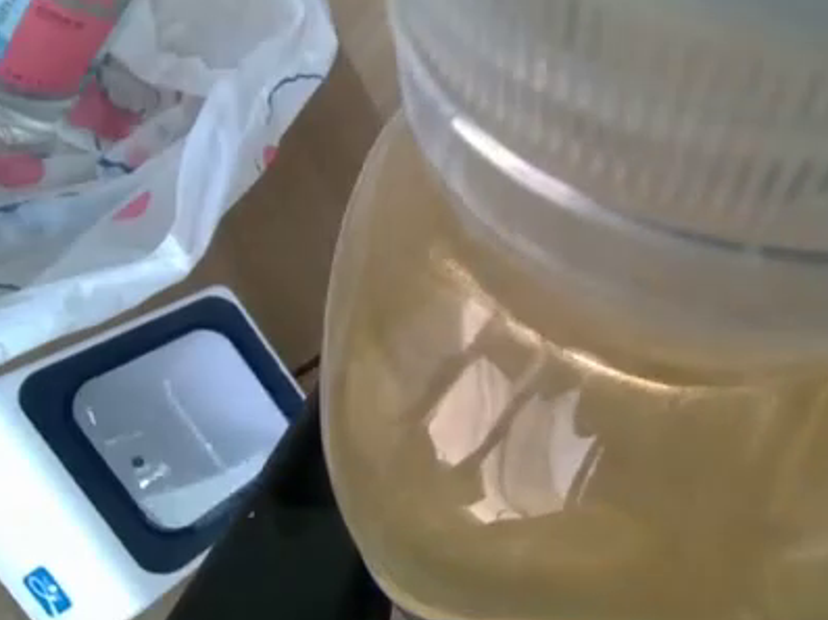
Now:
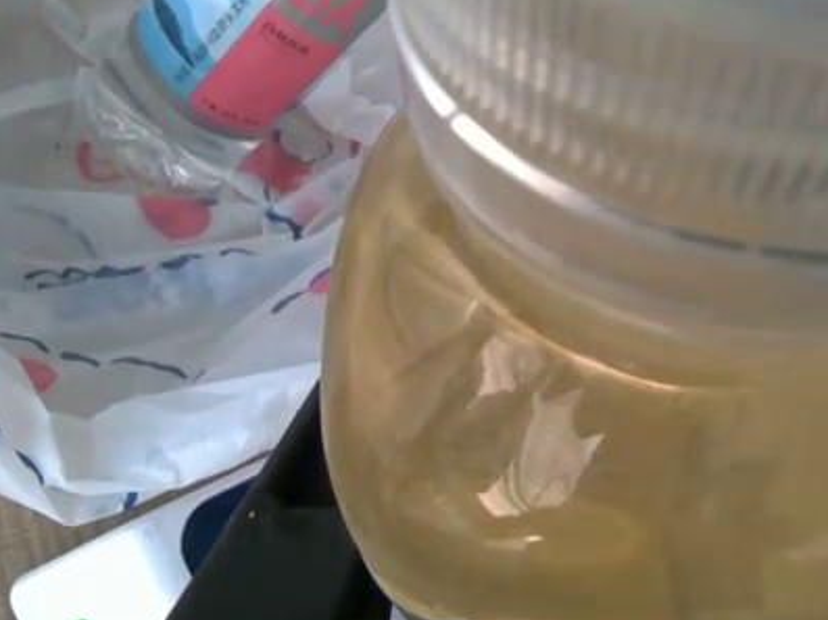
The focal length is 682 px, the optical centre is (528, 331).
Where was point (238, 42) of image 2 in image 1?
[21, 23]
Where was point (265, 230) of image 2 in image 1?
[100, 175]
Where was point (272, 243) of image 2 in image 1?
[101, 184]
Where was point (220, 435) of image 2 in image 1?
[37, 322]
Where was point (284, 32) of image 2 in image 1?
[57, 12]
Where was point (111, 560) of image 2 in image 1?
out of view
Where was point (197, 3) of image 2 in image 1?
out of view
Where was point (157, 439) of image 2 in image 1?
out of view
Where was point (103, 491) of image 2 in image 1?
out of view
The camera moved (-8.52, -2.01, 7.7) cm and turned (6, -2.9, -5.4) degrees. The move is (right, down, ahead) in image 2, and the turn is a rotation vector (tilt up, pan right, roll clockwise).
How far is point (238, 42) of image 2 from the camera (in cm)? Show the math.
Match in image 1: (21, 23)
Lens distortion: small
Corrected for the turn = (21, 23) rotated by (-6, 2.9, 5.4) degrees = (118, 73)
Parallax in x = 118 - 238 = -120 px
Pixels from centre = 118 - 528 = -410 px
Depth = (focal length * move right - pixels from centre * move ahead) / parallax = (682 * (-8.52) - (-410) * 7.7) / (-120) = (-5810.64 - (-3157)) / (-120) = -2653.64 / (-120) = 22.1 cm
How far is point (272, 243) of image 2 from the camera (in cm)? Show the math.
Match in image 1: (101, 184)
Lens distortion: small
Corrected for the turn = (101, 184) rotated by (-6, 2.9, 5.4) degrees = (167, 225)
Parallax in x = 167 - 272 = -105 px
Pixels from centre = 167 - 528 = -361 px
Depth = (focal length * move right - pixels from centre * move ahead) / parallax = (682 * (-8.52) - (-361) * 7.7) / (-105) = (-5810.64 - (-2779.7)) / (-105) = -3030.94 / (-105) = 28.9 cm
